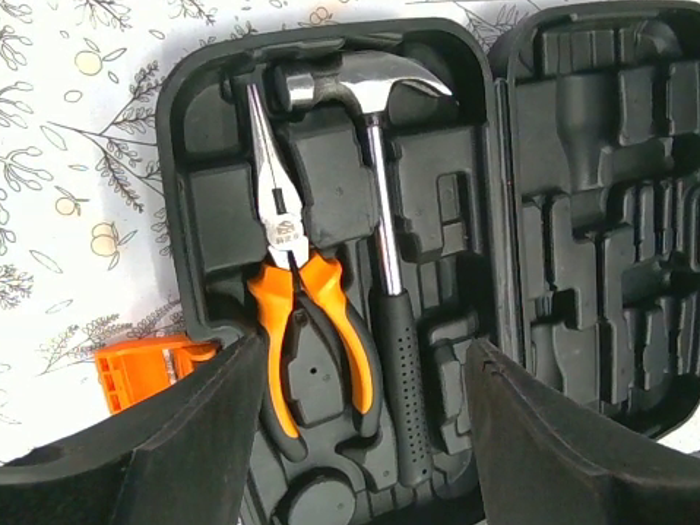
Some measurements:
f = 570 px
If I push the black tool case at <553, 187> from its right side, will it move away from the centre or toward the centre of the photo? toward the centre
Which side, right or left, should the arm veer to avoid clipping the black tool case at <553, 187>? left
